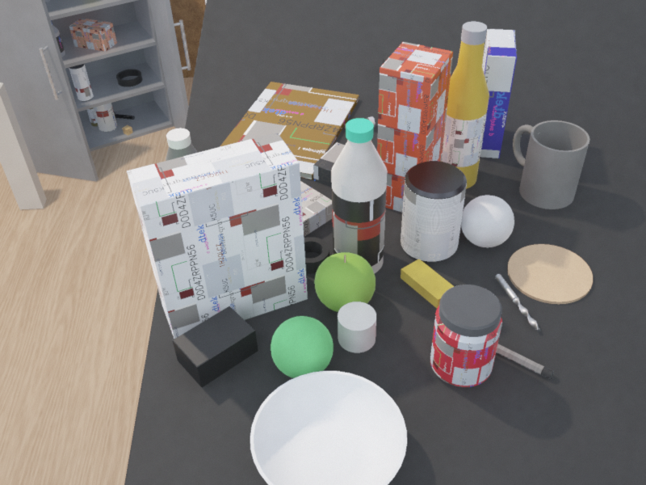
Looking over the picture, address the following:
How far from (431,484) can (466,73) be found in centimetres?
50.7

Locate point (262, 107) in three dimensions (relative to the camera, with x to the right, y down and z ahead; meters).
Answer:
(-0.100, -0.225, 1.154)

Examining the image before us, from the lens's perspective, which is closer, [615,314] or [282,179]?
[282,179]

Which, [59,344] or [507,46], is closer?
[507,46]

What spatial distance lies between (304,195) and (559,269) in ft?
1.129

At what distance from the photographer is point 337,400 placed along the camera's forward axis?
0.712 metres

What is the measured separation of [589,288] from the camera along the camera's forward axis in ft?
2.740

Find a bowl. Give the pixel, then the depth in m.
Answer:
(329, 432), 0.696 m

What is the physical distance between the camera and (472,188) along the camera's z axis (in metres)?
0.992

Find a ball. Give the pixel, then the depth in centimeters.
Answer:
[301,347], 70.8 centimeters

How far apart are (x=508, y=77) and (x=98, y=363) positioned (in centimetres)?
132.4

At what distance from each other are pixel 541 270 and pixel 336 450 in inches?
14.05

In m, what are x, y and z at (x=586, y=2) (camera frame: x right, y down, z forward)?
(0.553, -0.504, 1.454)

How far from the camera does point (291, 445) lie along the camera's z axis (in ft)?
2.251

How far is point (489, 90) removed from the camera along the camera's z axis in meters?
0.973

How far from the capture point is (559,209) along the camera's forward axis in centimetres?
95.2

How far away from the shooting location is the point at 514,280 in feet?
2.784

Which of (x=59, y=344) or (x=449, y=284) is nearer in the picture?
(x=449, y=284)

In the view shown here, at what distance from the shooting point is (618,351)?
0.768 meters
